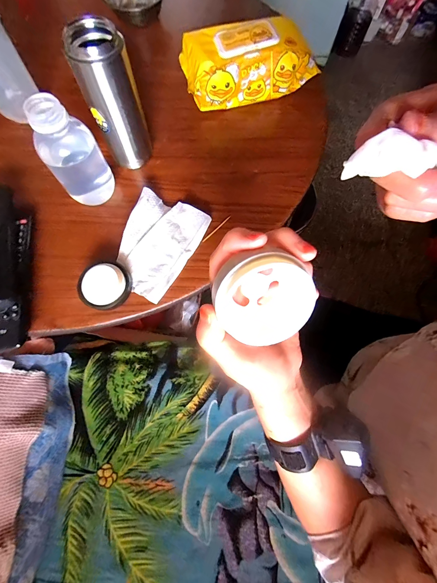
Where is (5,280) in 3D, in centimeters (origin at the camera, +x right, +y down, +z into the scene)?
(-27.1, -1.4, 32.4)

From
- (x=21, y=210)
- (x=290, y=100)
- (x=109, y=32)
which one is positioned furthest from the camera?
(x=290, y=100)

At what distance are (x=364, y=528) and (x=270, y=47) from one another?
0.62m

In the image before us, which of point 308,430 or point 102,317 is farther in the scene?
point 102,317

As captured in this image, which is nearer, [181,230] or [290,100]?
[181,230]

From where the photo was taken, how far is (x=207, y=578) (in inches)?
18.43

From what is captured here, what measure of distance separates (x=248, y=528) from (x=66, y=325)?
1.659 ft

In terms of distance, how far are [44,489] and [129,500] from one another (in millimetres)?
158

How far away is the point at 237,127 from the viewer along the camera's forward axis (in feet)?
1.42

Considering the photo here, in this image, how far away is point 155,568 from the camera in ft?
1.54

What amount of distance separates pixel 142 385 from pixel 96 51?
1.785ft

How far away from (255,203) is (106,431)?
1.751 feet

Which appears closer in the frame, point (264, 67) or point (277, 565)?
point (264, 67)

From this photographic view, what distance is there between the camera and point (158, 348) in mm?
597

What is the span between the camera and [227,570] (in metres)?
0.47

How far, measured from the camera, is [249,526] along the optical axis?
19.16 inches

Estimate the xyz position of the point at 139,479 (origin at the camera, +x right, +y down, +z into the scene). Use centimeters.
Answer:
(-15.8, 37.6, 50.9)

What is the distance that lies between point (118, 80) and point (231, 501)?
0.71 meters

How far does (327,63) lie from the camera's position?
60.78 inches

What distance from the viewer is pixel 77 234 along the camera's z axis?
0.36m

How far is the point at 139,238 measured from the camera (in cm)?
35.7

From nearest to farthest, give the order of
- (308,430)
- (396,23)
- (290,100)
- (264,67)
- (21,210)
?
(308,430), (21,210), (264,67), (290,100), (396,23)

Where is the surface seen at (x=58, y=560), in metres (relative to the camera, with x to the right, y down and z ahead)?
(-0.291, 0.489, 0.463)
